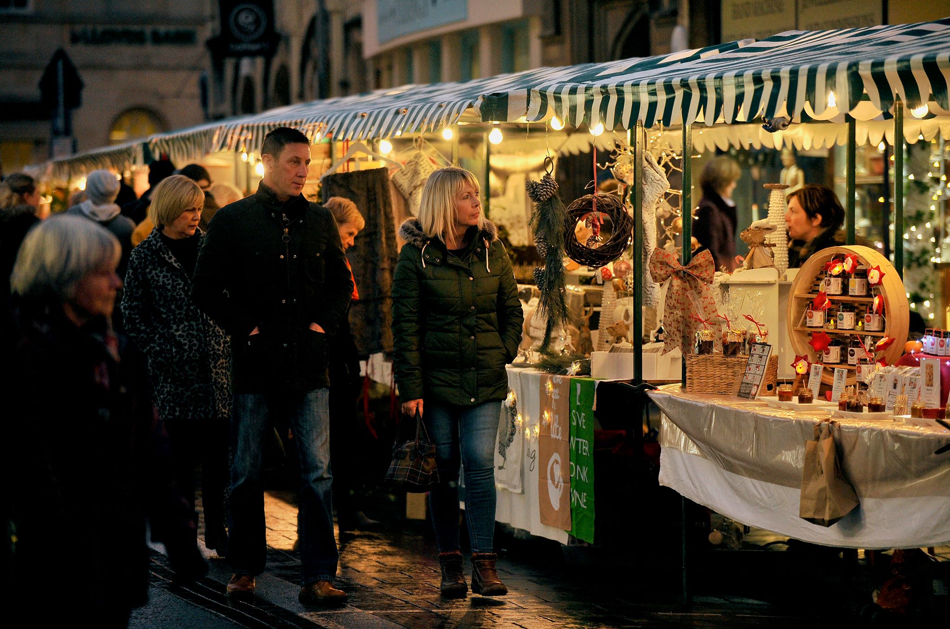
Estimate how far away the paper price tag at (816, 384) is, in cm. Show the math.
Edge pixels: (820, 364), (814, 399)
Actual size ~ 16.1 cm
Apparent size = sqrt((820 - 814)**2 + (399 - 364)**2) = 36 px
Focal length ~ 2330 px
Distance = focal length * actual size / apparent size = 2330 * 16.1 / 36 = 1042.0 cm
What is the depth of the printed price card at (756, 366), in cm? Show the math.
Edge pixels: (764, 342), (748, 398)
Actual size ~ 26.3 cm
Apparent size = sqrt((764 - 748)**2 + (398 - 342)**2) = 58 px
Distance = focal length * actual size / apparent size = 2330 * 26.3 / 58 = 1056.5 cm
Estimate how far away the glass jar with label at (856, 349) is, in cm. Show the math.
Edge pixels: (856, 336), (855, 366)
Actual size ~ 13.2 cm
Apparent size = sqrt((856 - 855)**2 + (366 - 336)**2) = 30 px
Distance = focal length * actual size / apparent size = 2330 * 13.2 / 30 = 1025.2 cm
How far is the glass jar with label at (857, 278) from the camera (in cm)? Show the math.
Edge pixels: (860, 264), (858, 296)
Actual size ~ 14.5 cm
Apparent size = sqrt((860 - 858)**2 + (296 - 264)**2) = 32 px
Distance = focal length * actual size / apparent size = 2330 * 14.5 / 32 = 1055.8 cm
